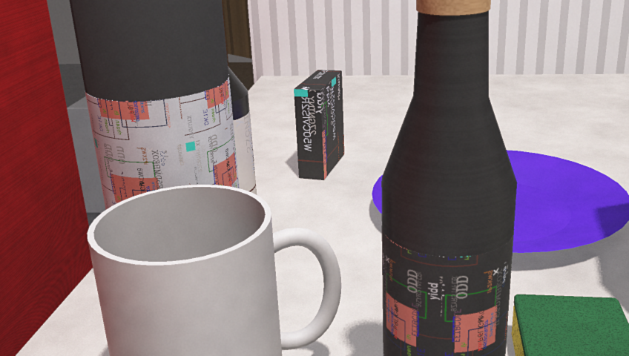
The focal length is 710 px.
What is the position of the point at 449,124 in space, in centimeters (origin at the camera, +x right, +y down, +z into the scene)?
(5.5, -2.2, 29.1)

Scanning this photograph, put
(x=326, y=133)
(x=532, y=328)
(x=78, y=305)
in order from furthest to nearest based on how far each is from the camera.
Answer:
1. (x=326, y=133)
2. (x=78, y=305)
3. (x=532, y=328)

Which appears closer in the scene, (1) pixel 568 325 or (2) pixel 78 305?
(1) pixel 568 325

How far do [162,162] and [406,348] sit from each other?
18.1 centimetres

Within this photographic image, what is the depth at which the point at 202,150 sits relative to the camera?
0.42 meters

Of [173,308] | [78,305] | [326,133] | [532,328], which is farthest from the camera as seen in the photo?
[326,133]

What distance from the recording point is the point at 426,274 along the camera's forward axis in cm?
30.7

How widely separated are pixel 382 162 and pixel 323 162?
0.07 metres

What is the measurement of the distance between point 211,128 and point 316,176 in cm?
26.8

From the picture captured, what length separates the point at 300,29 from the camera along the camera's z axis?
3.397 feet

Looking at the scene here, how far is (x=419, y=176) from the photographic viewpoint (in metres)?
0.30

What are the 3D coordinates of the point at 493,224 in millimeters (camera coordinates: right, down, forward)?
(76, 20, 299)

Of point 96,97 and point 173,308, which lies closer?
point 173,308

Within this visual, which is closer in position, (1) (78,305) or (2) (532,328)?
(2) (532,328)

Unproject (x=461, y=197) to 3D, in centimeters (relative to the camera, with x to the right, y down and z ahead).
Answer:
(6.1, 0.8, 29.2)

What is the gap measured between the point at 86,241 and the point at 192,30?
92.5cm

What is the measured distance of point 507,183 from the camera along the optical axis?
30.1 cm

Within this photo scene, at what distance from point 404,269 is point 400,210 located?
2.8 cm

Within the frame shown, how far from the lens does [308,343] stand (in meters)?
0.40

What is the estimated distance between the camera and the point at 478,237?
0.30 metres

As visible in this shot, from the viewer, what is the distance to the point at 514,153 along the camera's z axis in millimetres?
676

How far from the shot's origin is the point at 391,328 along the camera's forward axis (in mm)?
335
